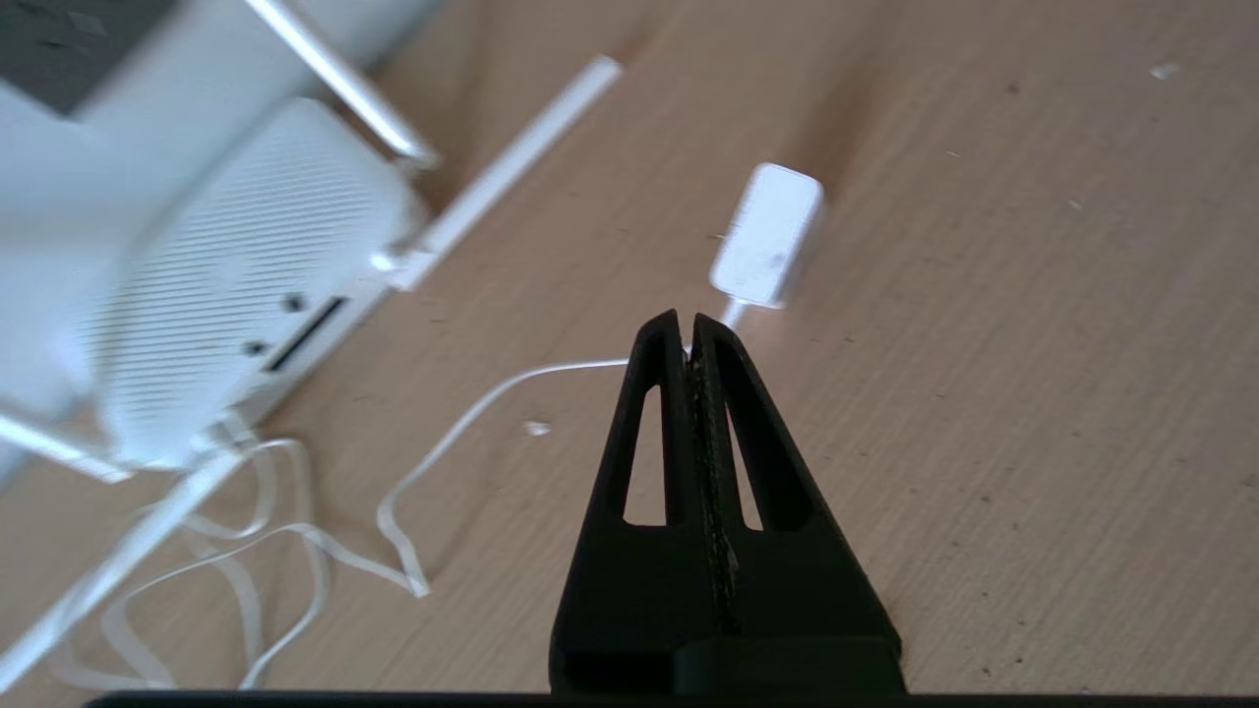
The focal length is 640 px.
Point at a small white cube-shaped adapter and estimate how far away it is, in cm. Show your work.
Location: (767, 268)
Endpoints: (741, 300), (796, 172)
Size in the image = √((796 - 741)² + (300 - 172)²) = 139 px
Physical size ≈ 6.4 cm
Distance = focal length · physical size / size in the image = 640 · 6.4 / 139 = 29.5 cm
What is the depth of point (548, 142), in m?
0.39
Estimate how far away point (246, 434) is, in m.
0.38
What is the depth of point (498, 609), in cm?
31.5
